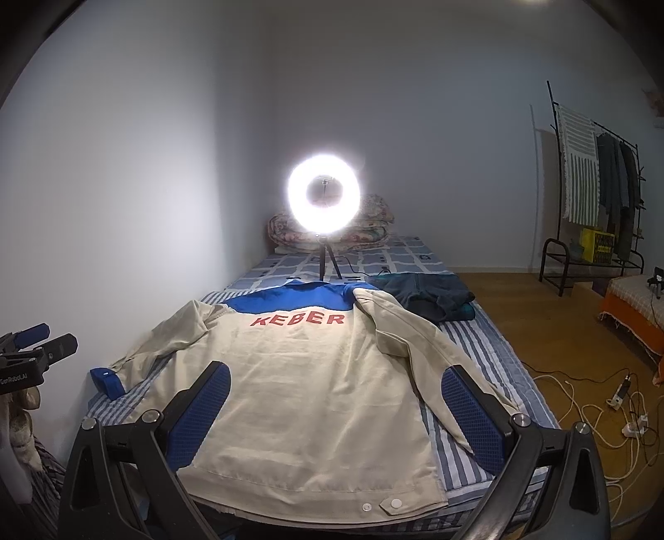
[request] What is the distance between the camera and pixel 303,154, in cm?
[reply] 166.1 centimetres
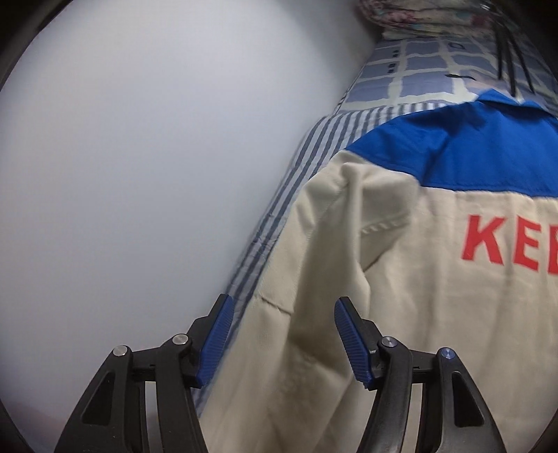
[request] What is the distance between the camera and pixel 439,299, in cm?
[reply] 14.9 centimetres
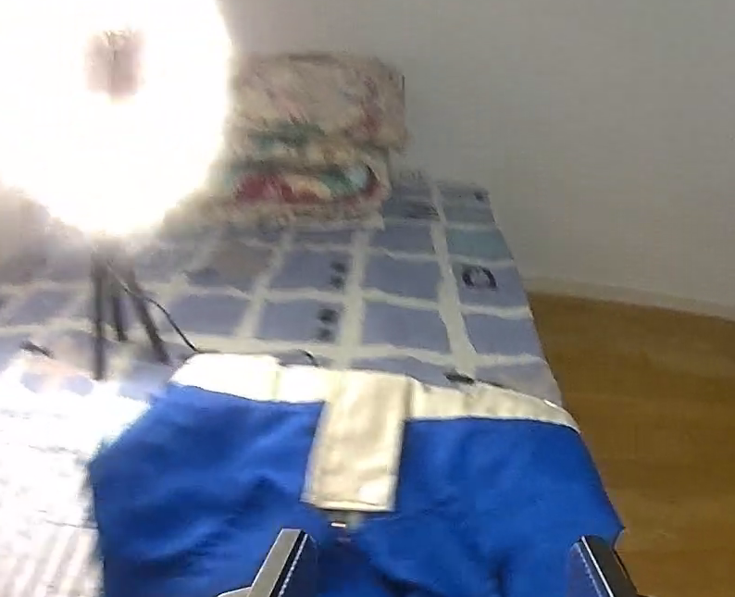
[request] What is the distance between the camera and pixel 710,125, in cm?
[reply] 142.9 centimetres
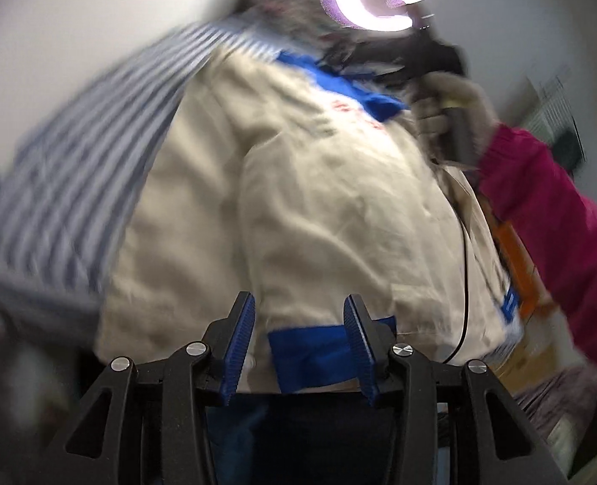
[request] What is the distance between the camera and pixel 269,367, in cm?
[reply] 18.2 centimetres
